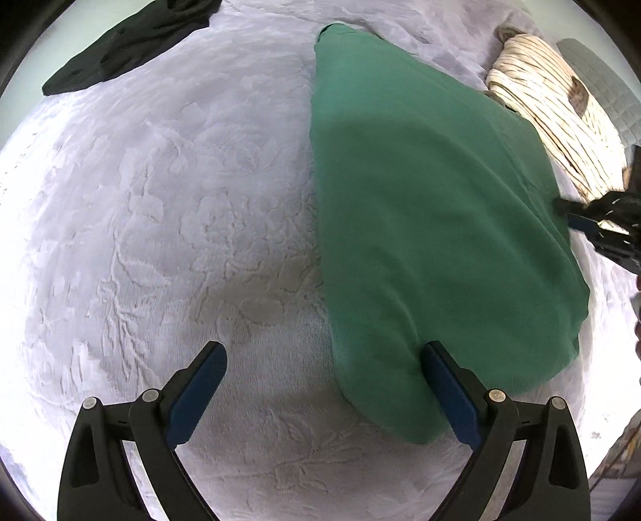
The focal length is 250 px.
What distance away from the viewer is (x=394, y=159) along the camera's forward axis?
0.139 metres

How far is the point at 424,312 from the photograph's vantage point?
126mm

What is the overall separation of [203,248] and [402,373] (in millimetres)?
131

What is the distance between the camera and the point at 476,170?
0.466ft

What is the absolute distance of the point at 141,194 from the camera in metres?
0.146

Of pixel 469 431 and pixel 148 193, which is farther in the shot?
pixel 148 193

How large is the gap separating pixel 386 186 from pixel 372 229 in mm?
31

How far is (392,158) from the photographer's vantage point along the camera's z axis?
0.139 metres

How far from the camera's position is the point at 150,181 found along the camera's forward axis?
149 mm

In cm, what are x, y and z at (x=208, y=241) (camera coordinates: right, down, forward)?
(-6.6, -1.7, 13.6)

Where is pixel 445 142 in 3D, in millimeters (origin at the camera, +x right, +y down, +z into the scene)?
(90, -93, 144)

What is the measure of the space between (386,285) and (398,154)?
8.5 centimetres

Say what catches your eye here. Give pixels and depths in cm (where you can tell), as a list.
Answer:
- pale lilac bedspread (160, 200): 14.5 cm
- folded green garment (421, 224): 13.4 cm
- black garment (132, 40)
- cream striped garment (557, 108)
- grey quilted headboard (601, 80)

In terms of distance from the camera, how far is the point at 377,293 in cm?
12.1

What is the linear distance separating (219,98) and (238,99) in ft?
0.069

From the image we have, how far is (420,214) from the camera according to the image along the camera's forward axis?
13.4cm

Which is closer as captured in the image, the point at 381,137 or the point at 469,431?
the point at 469,431
